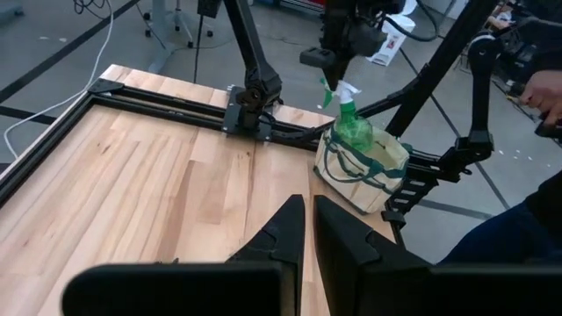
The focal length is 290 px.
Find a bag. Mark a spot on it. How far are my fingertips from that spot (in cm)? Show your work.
Where the fingertips would meet: pixel (309, 210), depth ≈ 11.0 cm
Bag: pixel (362, 175), depth ≈ 57.7 cm
Forward = object depth − fingertip depth = 57.7 − 11.0 = 46.7 cm
Right of the fingertips ≈ 15.0 cm
Down from the fingertips ≈ 1.0 cm
Total distance = √(forward² + right² + down²) = √(46.7² + 15.0² + 1.0²) = 49.1 cm
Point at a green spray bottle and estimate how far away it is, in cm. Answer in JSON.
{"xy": [352, 126], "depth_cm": 60.3}
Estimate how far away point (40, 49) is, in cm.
208.3
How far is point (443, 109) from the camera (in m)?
3.361
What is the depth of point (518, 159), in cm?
301.0
